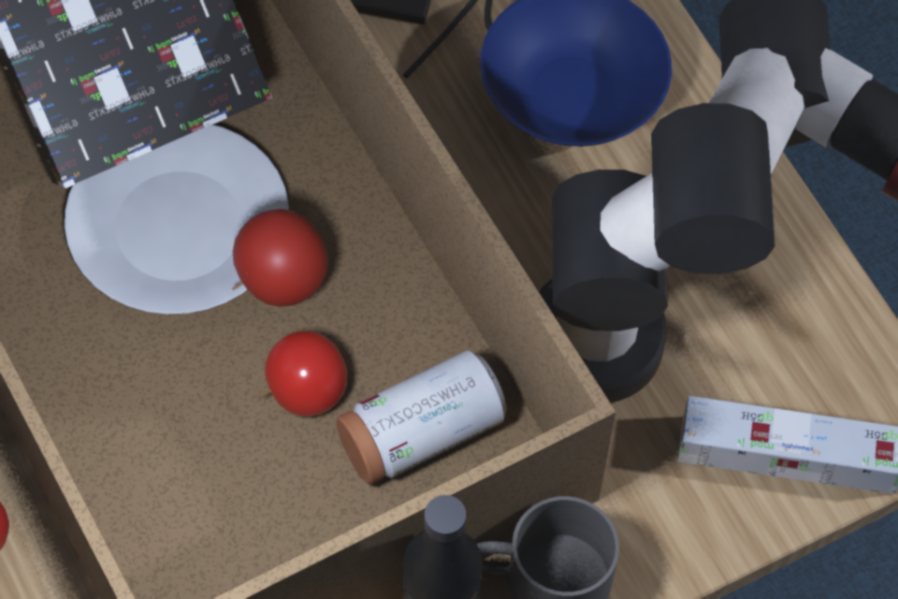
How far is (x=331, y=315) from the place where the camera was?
2037mm

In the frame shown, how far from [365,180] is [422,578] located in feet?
1.526

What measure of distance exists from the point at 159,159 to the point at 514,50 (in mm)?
337

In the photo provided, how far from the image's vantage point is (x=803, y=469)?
1956 mm

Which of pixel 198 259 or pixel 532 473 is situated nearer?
pixel 532 473

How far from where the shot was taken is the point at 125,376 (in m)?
2.006

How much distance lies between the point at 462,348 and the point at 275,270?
0.600ft

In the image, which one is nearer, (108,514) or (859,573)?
(108,514)

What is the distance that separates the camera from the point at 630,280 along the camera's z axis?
183.1cm

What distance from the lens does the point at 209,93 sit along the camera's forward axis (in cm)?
204.0

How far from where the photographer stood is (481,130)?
2.133 metres

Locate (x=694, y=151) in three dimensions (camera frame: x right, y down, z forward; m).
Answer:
(0.184, -0.111, 1.772)

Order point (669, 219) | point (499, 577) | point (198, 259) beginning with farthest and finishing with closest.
1. point (198, 259)
2. point (499, 577)
3. point (669, 219)

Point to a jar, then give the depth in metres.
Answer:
(422, 416), 1.922 metres

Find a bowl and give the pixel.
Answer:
[575,68]

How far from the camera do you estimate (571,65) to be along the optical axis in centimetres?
216.4

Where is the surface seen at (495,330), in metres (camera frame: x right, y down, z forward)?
(0.039, 0.026, 1.985)

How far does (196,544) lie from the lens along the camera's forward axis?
193.5 cm

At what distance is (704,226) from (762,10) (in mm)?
252
